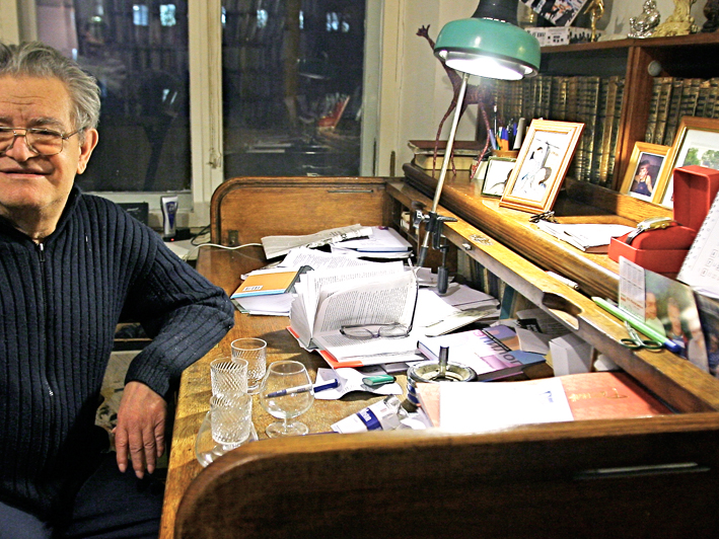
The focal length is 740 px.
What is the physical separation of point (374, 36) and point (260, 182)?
1.11 metres

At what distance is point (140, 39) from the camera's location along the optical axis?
316 cm

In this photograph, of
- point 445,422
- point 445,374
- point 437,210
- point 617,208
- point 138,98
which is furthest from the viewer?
point 138,98

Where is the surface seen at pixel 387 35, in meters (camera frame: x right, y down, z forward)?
(0.12, -0.99, 3.26)

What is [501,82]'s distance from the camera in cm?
252

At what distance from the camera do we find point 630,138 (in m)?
1.66

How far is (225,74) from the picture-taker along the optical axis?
325 centimetres

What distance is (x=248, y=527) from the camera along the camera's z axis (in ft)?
2.45

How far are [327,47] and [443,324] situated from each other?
1.97 metres

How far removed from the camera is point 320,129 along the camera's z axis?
3404mm

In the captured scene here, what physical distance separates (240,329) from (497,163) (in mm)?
848

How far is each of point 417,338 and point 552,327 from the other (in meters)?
0.29

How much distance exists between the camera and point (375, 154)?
340 cm

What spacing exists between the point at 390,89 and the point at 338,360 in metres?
2.03

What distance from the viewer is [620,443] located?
2.58 feet

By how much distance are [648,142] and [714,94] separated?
204mm

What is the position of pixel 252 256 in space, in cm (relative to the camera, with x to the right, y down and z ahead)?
(-37, -4, 252)

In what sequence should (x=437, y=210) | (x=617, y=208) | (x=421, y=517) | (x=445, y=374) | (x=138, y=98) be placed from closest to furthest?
(x=421, y=517) → (x=445, y=374) → (x=617, y=208) → (x=437, y=210) → (x=138, y=98)

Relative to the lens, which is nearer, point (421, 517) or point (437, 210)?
point (421, 517)

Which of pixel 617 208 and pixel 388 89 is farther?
pixel 388 89

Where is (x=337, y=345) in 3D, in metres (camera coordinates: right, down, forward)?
(-0.05, 0.17, 1.58)

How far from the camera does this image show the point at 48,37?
10.2 feet

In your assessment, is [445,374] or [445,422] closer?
[445,422]
